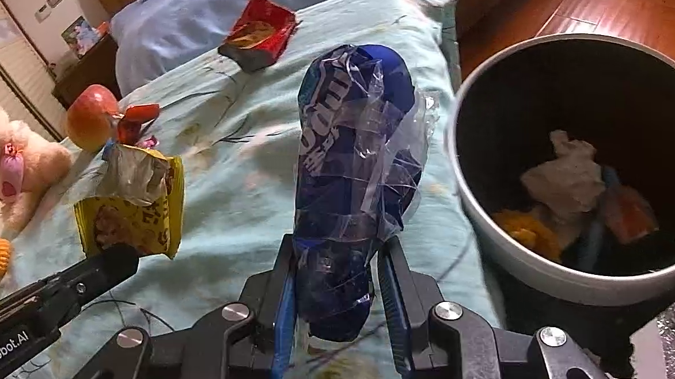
State which way the yellow wrapper located at <131, 214> must move sideways for it to be horizontally centred in the photo.
Right.
For the blue bag located at <359, 173> to reach the location of the yellow wrapper located at <131, 214>, what distances along the camera's left/right, up/down and forward/back are needed? Report lengths in centimeters. No need to be exact.
10cm left, 2cm down and 4cm forward.
Is the blue bag located at <359, 173> too wide for gripper fingers that max out at 6cm? Yes or no?
No.
